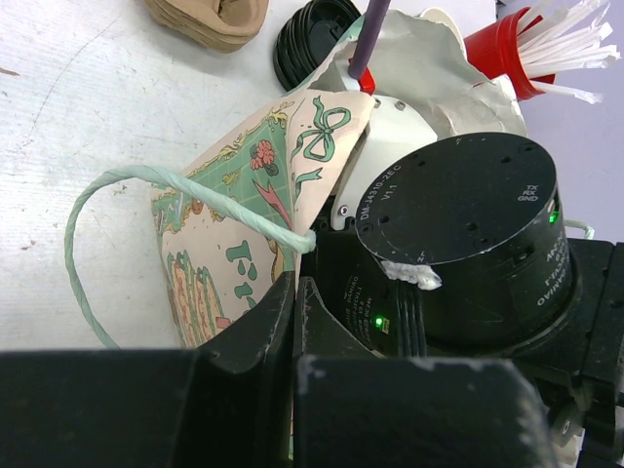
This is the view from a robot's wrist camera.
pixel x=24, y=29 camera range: 11.4 inches.
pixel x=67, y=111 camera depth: 12.0 inches.
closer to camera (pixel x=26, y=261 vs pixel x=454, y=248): Pixel x=454, y=248.
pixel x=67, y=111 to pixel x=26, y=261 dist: 4.8 inches.
